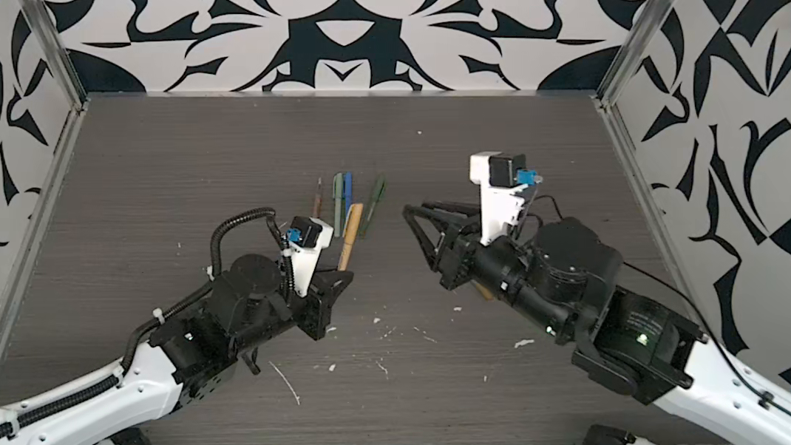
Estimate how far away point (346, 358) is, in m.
0.872
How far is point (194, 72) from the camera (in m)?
1.240
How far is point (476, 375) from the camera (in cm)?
85.5
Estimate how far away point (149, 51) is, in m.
1.203
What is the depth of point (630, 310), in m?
0.504
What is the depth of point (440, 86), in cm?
130.2
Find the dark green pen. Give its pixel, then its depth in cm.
(376, 195), 106.5 cm
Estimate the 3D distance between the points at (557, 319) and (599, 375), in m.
0.056
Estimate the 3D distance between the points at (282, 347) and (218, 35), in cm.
63.5
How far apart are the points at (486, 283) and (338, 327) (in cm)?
39.5
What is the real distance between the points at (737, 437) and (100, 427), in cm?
54.4
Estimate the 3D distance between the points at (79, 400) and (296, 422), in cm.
41.2
